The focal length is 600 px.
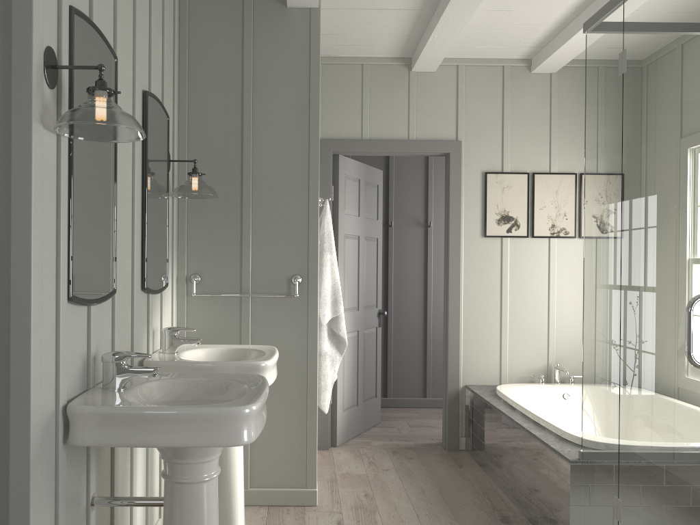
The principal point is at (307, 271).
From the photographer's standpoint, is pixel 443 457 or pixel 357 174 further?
pixel 357 174

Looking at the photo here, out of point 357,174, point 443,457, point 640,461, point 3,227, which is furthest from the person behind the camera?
point 357,174

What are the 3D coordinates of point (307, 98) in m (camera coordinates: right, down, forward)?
(0.00, -0.93, 3.26)

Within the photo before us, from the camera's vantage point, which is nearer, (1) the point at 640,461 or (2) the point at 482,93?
(1) the point at 640,461

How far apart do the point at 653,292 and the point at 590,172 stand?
681mm

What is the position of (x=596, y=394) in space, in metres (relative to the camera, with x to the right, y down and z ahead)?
(1.19, 0.51, 2.50)

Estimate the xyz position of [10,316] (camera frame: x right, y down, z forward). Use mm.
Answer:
(-729, 108, 1482)

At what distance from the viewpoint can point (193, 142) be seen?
3.25 metres

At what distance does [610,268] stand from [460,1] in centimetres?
165

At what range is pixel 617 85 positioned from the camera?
7.70 ft

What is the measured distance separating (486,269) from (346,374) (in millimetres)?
1267

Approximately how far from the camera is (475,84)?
4288 millimetres

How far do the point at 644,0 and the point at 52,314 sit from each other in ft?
7.39

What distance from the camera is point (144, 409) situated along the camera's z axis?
1646mm

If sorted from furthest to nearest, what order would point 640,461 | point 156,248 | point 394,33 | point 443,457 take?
point 443,457 > point 394,33 > point 156,248 > point 640,461

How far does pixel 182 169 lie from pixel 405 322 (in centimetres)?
302

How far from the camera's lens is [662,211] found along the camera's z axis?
2.05 meters

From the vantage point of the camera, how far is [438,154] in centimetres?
430

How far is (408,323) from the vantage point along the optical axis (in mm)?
5605

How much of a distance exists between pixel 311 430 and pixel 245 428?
1646 mm

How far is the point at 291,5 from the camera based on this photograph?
3.23 metres

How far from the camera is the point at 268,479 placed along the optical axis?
327 centimetres

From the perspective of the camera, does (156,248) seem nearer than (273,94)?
Yes
